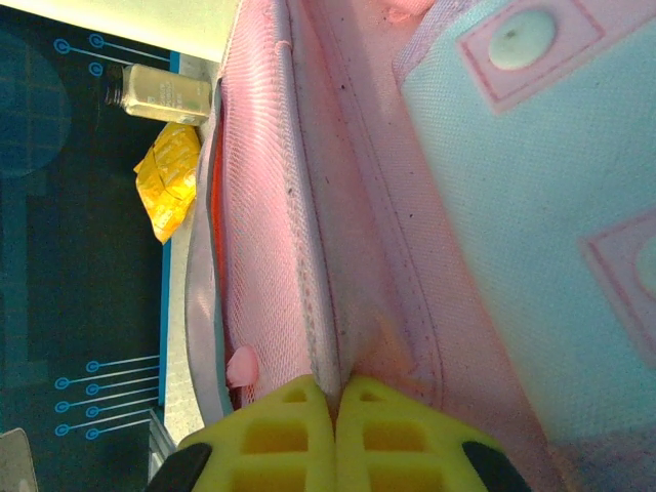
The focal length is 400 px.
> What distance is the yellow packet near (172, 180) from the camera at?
The depth is 453 mm.
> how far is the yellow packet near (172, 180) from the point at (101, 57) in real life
The distance is about 248 mm.
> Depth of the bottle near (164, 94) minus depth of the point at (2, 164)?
That's about -82 mm.
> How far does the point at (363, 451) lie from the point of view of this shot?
Its depth is about 61 mm.
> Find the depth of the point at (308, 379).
It's 88 mm away.
